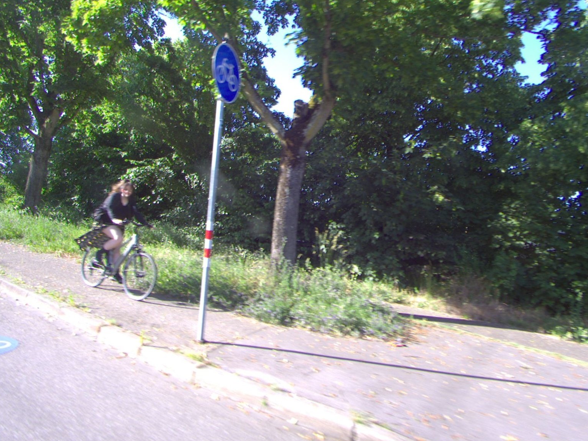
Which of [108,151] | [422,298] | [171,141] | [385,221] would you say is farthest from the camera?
[108,151]

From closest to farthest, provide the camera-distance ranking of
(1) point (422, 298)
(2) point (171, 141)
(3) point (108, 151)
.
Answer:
(1) point (422, 298), (2) point (171, 141), (3) point (108, 151)

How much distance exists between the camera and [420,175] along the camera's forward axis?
33.4 ft

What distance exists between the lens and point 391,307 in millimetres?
7065

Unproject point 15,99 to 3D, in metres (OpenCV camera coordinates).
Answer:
(-9.19, -3.85, 12.74)

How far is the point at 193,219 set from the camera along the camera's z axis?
516 inches

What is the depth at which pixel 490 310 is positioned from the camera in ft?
25.2

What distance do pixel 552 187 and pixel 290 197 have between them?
6466 millimetres

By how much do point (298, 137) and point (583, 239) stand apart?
6.62 meters

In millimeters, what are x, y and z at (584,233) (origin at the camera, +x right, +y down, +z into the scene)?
(6212, 269, 7916)

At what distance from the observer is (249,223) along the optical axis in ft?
39.3

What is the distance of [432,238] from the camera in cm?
938

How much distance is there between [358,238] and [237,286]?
169 inches

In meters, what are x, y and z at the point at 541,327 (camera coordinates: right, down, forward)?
(4.74, 1.96, 7.06)

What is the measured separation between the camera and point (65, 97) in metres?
12.4

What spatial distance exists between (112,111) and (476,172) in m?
15.6

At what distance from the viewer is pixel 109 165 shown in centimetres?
1819

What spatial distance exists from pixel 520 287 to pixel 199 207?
9982mm

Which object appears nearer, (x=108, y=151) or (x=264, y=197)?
(x=264, y=197)

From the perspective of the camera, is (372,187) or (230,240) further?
(230,240)

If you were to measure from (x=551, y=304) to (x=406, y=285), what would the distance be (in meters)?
3.12

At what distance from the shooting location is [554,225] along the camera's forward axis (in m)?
8.67

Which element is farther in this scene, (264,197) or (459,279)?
(264,197)
